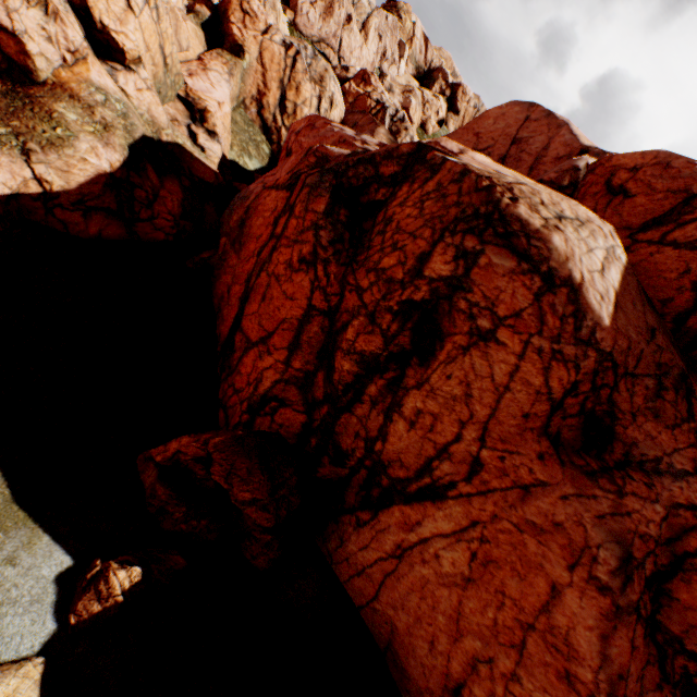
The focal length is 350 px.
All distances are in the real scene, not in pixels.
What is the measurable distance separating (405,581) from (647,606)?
5.95 metres

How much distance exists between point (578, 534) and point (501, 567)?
2.11m

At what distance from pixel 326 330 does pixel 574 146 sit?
2868 cm

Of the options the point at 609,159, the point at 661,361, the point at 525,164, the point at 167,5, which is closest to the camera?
the point at 661,361

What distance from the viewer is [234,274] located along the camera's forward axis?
15141 millimetres

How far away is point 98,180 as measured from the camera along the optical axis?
14.2m

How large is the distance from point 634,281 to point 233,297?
1380cm

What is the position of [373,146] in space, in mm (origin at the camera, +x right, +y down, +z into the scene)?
(1039, -8564, 14773)

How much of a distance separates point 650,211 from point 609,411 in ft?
36.7

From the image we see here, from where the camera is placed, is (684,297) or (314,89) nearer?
(684,297)

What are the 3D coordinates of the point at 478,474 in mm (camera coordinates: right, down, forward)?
(3606, 3485, 9656)

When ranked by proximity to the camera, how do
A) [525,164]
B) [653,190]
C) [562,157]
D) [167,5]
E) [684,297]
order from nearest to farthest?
[684,297], [653,190], [167,5], [562,157], [525,164]

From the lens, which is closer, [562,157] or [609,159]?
[609,159]

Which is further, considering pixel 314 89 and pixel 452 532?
pixel 314 89

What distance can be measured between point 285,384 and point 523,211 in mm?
8358

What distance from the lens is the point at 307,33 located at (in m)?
37.4

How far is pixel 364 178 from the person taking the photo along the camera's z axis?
38.9 feet

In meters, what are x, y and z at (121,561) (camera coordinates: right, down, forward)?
(-5.30, 4.97, 8.13)

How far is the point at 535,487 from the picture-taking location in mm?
9281

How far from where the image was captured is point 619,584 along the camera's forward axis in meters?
8.41

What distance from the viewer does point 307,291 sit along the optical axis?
1089 cm

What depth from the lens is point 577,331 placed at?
883 cm

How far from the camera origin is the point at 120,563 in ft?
26.6
